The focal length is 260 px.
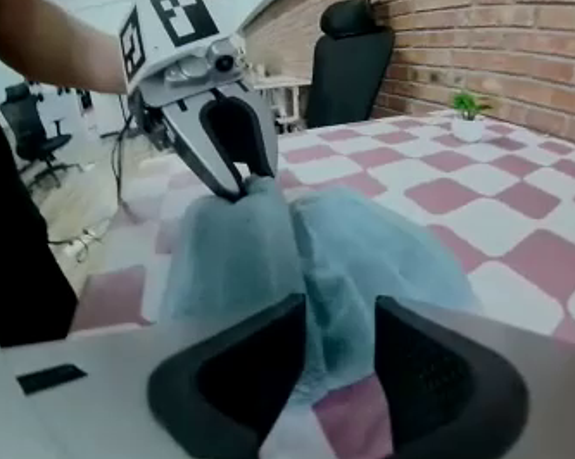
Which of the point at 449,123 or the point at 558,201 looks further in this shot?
the point at 449,123

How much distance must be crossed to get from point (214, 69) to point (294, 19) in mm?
1890

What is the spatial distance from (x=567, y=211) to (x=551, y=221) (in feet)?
0.137

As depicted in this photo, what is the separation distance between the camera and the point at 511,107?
438 mm

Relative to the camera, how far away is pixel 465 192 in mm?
260

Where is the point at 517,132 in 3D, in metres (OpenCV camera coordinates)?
(0.506, -0.199, 0.408)

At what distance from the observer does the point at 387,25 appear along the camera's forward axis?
2.399 ft

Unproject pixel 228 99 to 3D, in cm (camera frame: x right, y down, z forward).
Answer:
(-5.9, -11.9, 22.7)

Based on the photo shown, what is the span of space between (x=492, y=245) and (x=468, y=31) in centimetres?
67.4

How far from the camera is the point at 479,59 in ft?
1.528

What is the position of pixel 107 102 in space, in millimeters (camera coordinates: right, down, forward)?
(-2833, -1756, 3423)

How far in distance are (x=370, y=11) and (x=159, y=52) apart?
841mm

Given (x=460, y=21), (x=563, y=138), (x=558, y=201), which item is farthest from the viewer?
(x=460, y=21)

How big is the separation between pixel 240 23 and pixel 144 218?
138.99 inches

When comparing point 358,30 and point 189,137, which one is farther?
point 358,30

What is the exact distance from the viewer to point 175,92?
0.199m

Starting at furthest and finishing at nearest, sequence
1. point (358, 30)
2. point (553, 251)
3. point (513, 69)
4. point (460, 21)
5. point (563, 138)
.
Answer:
point (358, 30) → point (460, 21) → point (513, 69) → point (563, 138) → point (553, 251)

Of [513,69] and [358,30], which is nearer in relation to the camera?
[513,69]

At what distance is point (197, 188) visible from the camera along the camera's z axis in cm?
34.9

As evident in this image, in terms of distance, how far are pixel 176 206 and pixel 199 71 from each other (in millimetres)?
165

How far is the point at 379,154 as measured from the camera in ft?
1.243

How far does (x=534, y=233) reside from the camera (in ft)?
0.600

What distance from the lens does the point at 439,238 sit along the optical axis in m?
0.209
